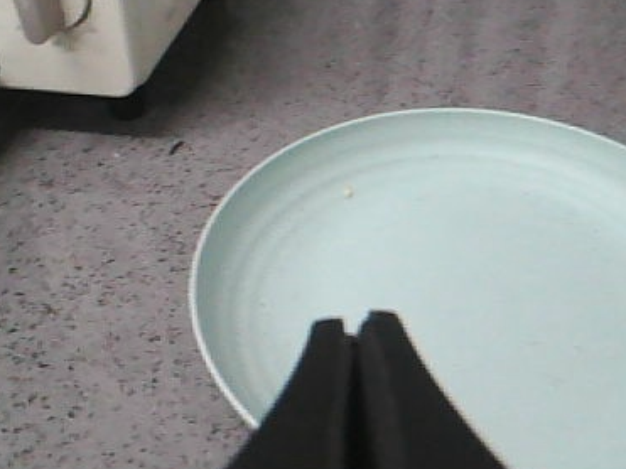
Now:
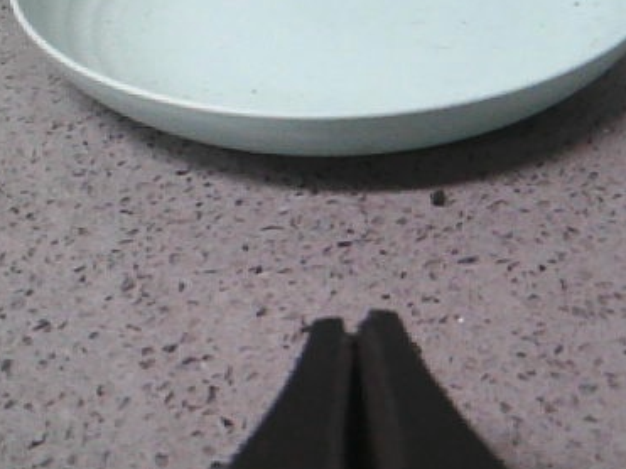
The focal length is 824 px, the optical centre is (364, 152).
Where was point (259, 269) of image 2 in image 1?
out of view
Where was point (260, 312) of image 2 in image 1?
out of view
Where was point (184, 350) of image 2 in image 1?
out of view
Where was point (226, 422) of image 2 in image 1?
out of view
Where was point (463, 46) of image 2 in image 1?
[576, 378]
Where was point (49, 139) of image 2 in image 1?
[211, 441]
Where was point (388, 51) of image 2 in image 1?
[508, 375]
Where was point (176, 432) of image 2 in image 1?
out of view
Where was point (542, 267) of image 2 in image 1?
out of view
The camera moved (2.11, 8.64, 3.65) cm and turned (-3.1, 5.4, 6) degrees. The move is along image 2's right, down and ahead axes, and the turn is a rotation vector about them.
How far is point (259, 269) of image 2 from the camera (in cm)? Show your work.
Match in image 1: out of view, so can't triangulate
Depth ≈ 18.4 cm
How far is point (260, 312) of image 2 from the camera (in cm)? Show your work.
Match in image 1: out of view, so can't triangulate
Depth ≈ 17.4 cm
